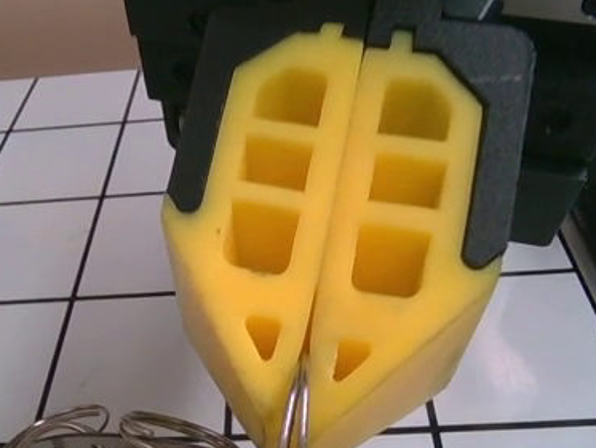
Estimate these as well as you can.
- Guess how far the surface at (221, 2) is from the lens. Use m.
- 0.125m
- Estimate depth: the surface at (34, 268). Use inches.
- 15.7in
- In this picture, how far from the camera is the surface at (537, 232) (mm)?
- 155mm
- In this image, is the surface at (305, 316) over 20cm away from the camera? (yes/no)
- No
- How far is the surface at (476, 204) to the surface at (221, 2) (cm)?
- 6.5cm
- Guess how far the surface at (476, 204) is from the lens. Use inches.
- 3.7in
